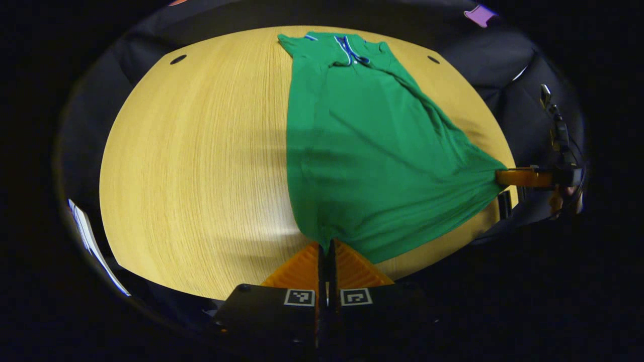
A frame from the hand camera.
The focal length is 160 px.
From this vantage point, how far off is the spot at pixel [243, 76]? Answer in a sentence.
It's roughly 176 mm from the lens.
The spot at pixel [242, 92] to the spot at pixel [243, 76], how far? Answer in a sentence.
My estimate is 46 mm.
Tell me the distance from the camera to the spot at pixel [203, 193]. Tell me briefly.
Somewhere near 152 mm.
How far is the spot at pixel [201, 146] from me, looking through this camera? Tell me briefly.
Close to 157 mm.
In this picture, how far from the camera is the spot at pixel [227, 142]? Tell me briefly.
Roughly 164 mm from the viewpoint.
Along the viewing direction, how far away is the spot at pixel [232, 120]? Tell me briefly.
Roughly 167 mm from the viewpoint.
